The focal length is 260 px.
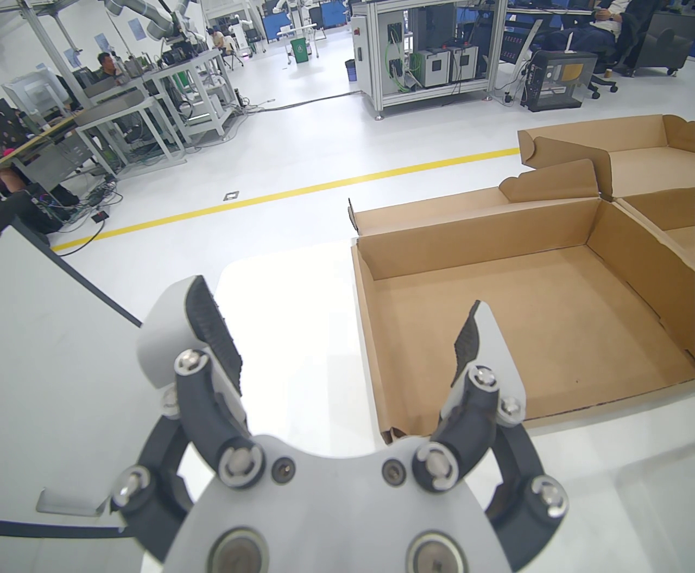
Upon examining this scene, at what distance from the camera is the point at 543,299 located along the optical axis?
29.7cm

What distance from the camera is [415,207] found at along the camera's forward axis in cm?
55.2

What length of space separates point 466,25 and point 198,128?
3327 millimetres

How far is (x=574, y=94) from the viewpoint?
2.292 metres

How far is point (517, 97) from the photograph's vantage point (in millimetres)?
2504

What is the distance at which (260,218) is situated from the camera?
1910 millimetres

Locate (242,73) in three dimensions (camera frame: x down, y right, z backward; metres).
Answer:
(-4.390, -1.956, -5.025)

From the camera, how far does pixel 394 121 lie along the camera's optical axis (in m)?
2.593

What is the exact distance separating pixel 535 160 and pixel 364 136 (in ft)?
7.969

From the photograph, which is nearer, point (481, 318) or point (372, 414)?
point (481, 318)

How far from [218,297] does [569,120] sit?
311.5 centimetres

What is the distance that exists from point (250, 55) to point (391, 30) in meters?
5.038

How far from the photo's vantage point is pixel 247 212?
199.8 cm

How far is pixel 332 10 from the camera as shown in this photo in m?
4.958

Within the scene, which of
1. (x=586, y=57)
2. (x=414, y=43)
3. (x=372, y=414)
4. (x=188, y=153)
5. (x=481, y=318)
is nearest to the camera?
(x=481, y=318)

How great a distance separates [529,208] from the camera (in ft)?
1.020

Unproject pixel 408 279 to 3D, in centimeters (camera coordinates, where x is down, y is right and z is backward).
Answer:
(-1.4, 9.4, -35.5)

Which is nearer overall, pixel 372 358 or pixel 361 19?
pixel 372 358

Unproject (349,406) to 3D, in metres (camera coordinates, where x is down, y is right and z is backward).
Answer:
(0.121, 0.011, -0.270)

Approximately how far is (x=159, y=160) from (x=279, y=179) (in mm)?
2061

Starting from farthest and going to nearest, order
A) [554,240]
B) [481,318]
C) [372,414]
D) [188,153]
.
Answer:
1. [188,153]
2. [554,240]
3. [372,414]
4. [481,318]

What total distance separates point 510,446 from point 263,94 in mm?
5300

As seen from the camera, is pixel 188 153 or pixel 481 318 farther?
pixel 188 153
